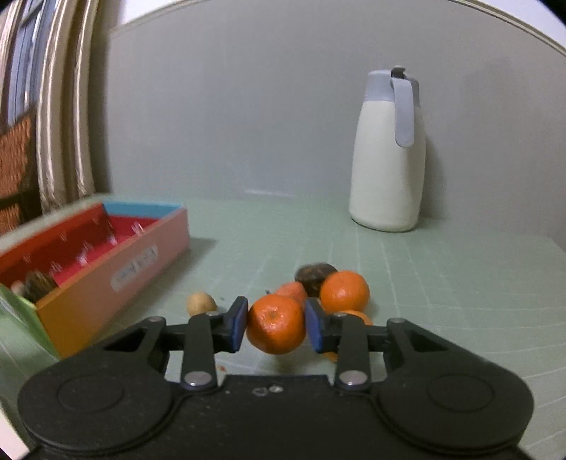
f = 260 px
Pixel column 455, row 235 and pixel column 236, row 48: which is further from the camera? pixel column 236, row 48
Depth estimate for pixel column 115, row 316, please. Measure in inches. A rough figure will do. 8
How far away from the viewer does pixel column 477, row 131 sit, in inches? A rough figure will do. 16
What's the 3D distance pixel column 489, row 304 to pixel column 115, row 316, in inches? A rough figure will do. 15
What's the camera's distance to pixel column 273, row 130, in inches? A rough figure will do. 21
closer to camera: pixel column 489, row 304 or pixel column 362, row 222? pixel column 489, row 304
